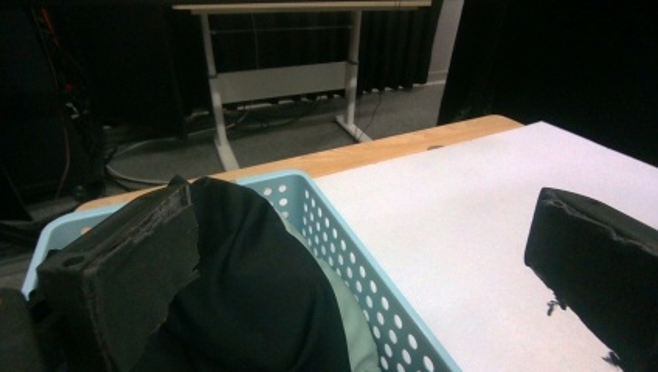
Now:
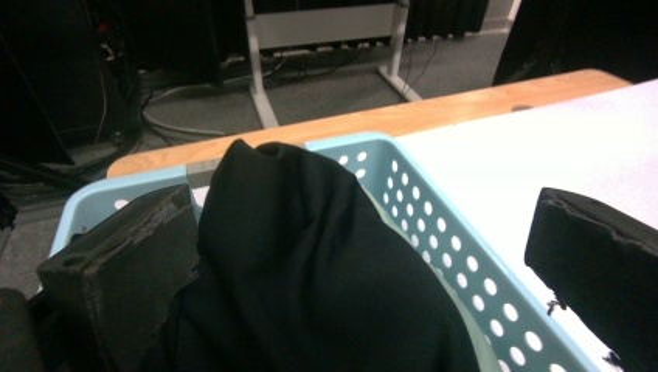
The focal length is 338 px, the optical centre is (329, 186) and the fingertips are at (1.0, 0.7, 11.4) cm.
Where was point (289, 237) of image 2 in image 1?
[212, 243]
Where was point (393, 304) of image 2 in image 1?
[283, 283]
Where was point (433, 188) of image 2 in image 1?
[329, 207]
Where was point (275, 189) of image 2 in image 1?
[202, 208]
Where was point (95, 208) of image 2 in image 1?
[65, 234]
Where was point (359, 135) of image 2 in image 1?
[279, 172]
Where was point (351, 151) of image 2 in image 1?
[273, 184]
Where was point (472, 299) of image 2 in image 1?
[365, 299]
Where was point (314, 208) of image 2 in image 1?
[233, 224]
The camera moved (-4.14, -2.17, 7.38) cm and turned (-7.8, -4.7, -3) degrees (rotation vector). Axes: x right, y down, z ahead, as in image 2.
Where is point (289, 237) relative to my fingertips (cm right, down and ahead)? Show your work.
In image 1: (212, 243)
Lens distortion: small
Corrected for the turn = (212, 243) rotated by (7.8, 4.7, 3) degrees = (242, 190)
Disparity in x = 242 - 289 = -47 px
Pixels from centre = 242 - 329 = -87 px
Depth = (focal length * move right - pixels from centre * move ahead) / disparity = (338 * (-4.14) - (-87) * 7.38) / (-47) = (-1399.32 - (-642.06)) / (-47) = -757.26 / (-47) = 16.1 cm
Right of the camera = (x - centre x) * depth / focal length = (289 - 329) * 16.1 / 338 = -1.9 cm
Down from the camera = (y - centre y) * depth / focal length = (237 - 186) * 16.1 / 338 = 2.4 cm
From the fingertips = (right, down, depth) - fingertips = (-1.9, 2.4, 16.1) - (1.0, 0.7, 11.4) = (-2.9, 1.7, 4.7) cm
Would closing now pinch that exact spot? no
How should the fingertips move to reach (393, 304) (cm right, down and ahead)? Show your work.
In image 1: (283, 283)
Lens distortion: small
Corrected for the turn = (283, 283) rotated by (7.8, 4.7, 3) degrees = (308, 232)
Disparity in x = 308 - 393 = -85 px
Pixels from centre = 308 - 329 = -21 px
Depth = (focal length * move right - pixels from centre * move ahead) / disparity = (338 * (-4.14) - (-21) * 7.38) / (-85) = (-1399.32 - (-154.98)) / (-85) = -1244.34 / (-85) = 14.6 cm
Right of the camera = (x - centre x) * depth / focal length = (393 - 329) * 14.6 / 338 = 2.8 cm
Down from the camera = (y - centre y) * depth / focal length = (304 - 186) * 14.6 / 338 = 5.1 cm
From the fingertips = (right, down, depth) - fingertips = (2.8, 5.1, 14.6) - (1.0, 0.7, 11.4) = (1.8, 4.4, 3.2) cm
Would closing now pinch that exact spot? no
